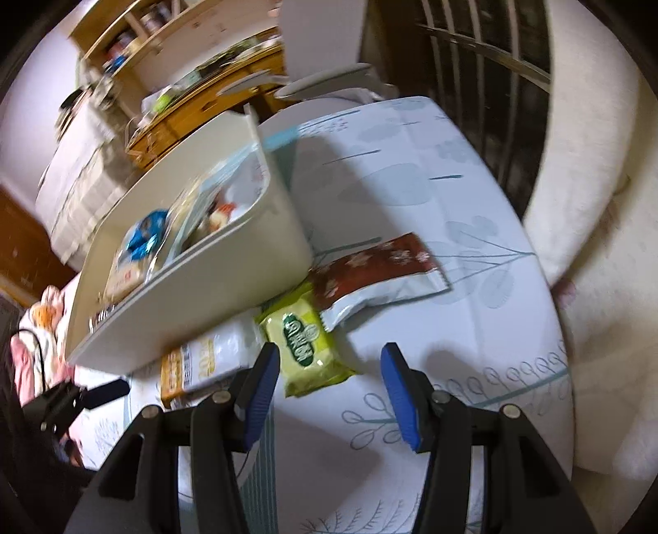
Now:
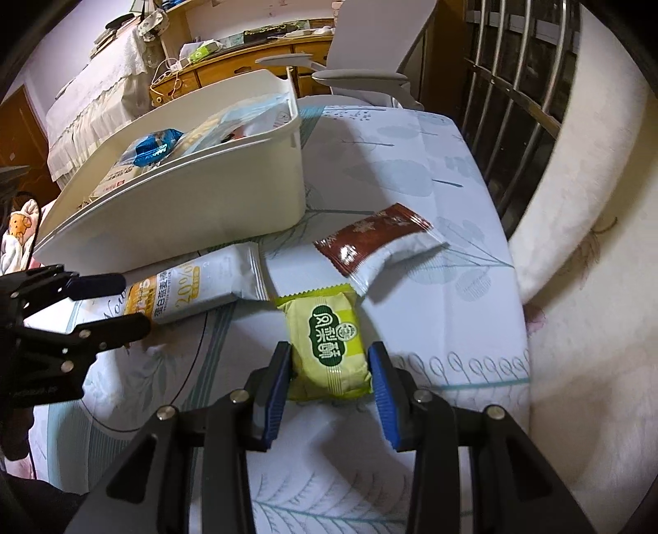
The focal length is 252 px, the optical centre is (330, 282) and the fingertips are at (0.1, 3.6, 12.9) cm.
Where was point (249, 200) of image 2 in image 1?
[253, 272]
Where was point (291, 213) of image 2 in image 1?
[298, 269]
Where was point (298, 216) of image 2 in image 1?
[307, 268]
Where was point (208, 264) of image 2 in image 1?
[218, 337]
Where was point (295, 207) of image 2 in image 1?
[300, 263]
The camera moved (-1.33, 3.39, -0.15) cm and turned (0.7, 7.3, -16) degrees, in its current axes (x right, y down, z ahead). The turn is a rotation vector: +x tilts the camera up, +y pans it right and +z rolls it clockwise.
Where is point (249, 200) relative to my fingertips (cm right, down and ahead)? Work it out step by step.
In image 1: (253, 272)
Lens distortion: too large to triangulate
Depth by eye ≈ 15.6 cm
Right of the camera ≈ -5.4 cm
Down from the camera ≈ -5.4 cm
Offset = (right, down, depth) - fingertips = (-5.4, -5.4, 15.6) - (0.1, 3.6, 12.9) = (-5.5, -9.0, 2.7) cm
Between the fingers? no
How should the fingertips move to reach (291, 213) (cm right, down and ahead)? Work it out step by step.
In image 1: (298, 269)
Lens distortion: small
Without the rotation = (298, 269) rotated by (-0.7, -7.3, 16) degrees = (270, 259)
Parallax in y = 259 - 213 = 46 px
Pixels from centre = 259 - 282 = -23 px
Depth = (focal length * move down - pixels from centre * move ahead) / parallax = (252 * 3.39 - (-23) * (-0.15)) / 46 = (854.28 - 3.45) / 46 = 850.83 / 46 = 18.5 cm
Right of the camera = (x - centre x) * depth / focal length = (291 - 330) * 18.5 / 252 = -2.9 cm
Down from the camera = (y - centre y) * depth / focal length = (213 - 282) * 18.5 / 252 = -5.1 cm
Offset = (right, down, depth) - fingertips = (-2.9, -5.1, 18.5) - (0.1, 3.6, 12.9) = (-3.0, -8.7, 5.6) cm
Between the fingers? no
